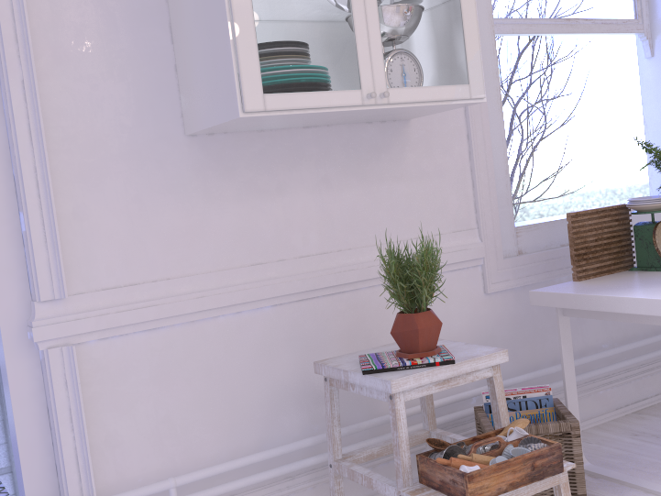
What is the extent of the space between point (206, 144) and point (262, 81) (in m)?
0.41

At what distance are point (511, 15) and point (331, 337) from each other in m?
1.53

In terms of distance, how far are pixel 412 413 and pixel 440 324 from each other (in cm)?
62

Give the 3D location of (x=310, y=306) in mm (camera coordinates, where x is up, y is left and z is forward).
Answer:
(-187, 64, 2592)

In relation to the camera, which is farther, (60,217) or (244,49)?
(60,217)

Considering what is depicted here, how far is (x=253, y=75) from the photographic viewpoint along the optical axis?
2052 millimetres

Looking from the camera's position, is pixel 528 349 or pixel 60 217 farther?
pixel 528 349

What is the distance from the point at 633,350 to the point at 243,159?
190 cm

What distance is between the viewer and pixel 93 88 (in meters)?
2.24

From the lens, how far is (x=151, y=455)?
2.32 meters

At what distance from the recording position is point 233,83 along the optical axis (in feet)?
6.72

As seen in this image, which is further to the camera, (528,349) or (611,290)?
(528,349)

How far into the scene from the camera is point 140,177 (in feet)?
7.58

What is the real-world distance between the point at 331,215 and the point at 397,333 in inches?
22.3

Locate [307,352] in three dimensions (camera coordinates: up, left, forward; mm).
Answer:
(-332, 73, 2585)

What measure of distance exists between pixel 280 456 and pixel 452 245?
37.1 inches

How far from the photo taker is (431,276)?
2158 millimetres

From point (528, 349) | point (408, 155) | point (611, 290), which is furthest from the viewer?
point (528, 349)

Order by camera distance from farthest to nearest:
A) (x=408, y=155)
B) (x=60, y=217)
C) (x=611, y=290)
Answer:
1. (x=408, y=155)
2. (x=611, y=290)
3. (x=60, y=217)

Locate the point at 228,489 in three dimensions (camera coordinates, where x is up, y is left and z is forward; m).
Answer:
(-0.70, 0.30, 2.37)

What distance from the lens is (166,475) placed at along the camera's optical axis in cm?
235

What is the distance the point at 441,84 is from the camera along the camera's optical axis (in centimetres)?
236

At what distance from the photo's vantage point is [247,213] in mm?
2479
